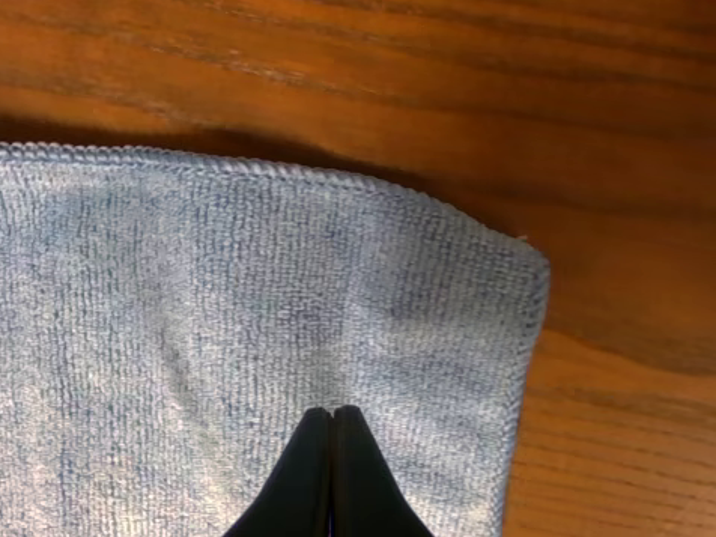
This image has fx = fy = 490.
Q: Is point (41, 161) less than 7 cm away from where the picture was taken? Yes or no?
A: No
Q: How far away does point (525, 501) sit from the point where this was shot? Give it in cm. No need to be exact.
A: Its depth is about 13 cm.
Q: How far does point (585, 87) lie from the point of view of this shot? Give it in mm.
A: Approximately 111 mm.
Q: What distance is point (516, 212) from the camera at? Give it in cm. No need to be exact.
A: It's 12 cm away.
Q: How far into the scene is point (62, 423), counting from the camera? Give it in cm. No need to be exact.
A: I'd say 13 cm.
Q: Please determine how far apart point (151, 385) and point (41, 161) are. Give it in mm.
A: 63 mm
